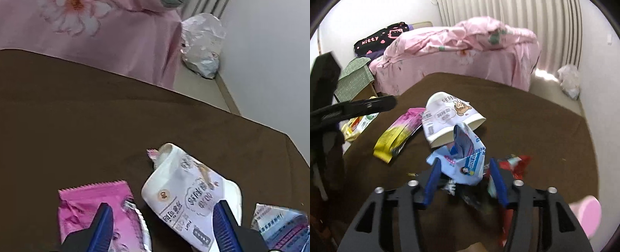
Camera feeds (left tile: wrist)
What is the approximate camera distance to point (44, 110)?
0.238 metres

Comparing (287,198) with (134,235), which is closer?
(134,235)

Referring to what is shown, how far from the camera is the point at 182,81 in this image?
1643 mm

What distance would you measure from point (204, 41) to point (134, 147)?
1595mm

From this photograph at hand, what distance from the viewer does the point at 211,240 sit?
0.181m

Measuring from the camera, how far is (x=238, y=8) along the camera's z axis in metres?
1.802

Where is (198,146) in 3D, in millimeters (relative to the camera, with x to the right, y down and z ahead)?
(52, 25, 309)

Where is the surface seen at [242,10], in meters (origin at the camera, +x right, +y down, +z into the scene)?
(0.646, -0.882, 1.742)

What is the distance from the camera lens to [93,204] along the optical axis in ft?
0.563

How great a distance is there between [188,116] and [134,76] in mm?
124

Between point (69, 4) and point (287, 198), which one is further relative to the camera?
point (69, 4)

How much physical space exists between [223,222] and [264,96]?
136.6cm

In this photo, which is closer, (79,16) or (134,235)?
(134,235)

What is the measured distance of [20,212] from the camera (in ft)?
0.494

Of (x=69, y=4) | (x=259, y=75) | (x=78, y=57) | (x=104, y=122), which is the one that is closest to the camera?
(x=104, y=122)

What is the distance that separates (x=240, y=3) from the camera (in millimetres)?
1786

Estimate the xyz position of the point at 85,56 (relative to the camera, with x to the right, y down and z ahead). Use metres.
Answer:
(-0.114, -0.115, 0.409)

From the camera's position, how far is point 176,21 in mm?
434

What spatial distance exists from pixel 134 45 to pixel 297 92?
38.20 inches

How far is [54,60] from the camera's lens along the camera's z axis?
315 mm

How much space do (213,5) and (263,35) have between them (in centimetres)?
79.3

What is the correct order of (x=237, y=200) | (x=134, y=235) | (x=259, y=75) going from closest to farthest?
(x=134, y=235), (x=237, y=200), (x=259, y=75)

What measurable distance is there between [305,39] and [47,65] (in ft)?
3.965
